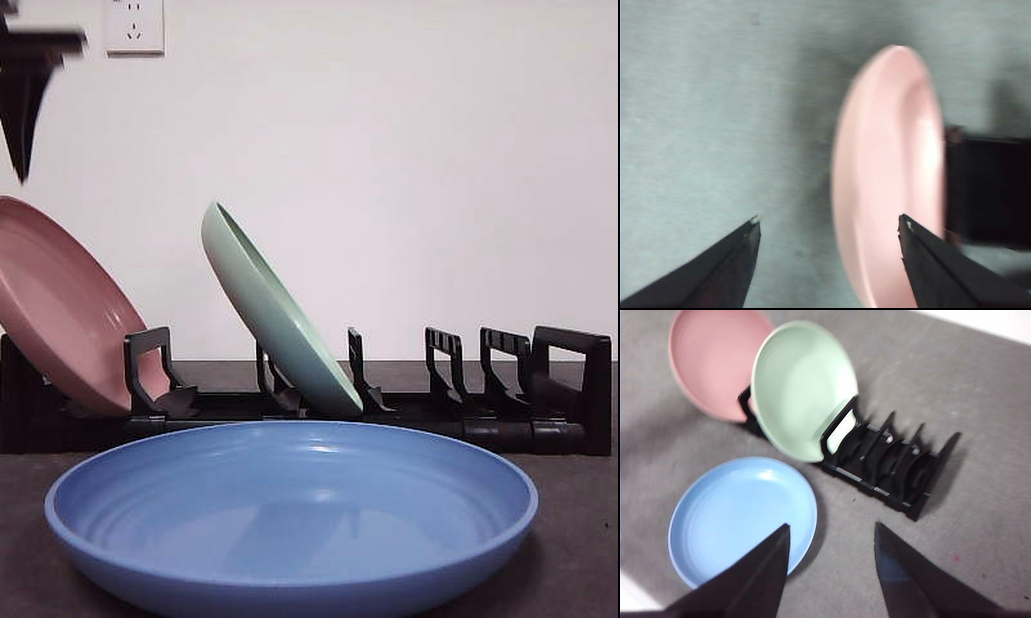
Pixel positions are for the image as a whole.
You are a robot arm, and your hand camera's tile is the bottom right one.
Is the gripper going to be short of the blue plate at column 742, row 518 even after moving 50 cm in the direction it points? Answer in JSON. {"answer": false}
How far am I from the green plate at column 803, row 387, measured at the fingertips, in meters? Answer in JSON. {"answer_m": 0.370}
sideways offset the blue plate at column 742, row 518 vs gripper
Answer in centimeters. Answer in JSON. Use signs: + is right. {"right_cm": -12.8}
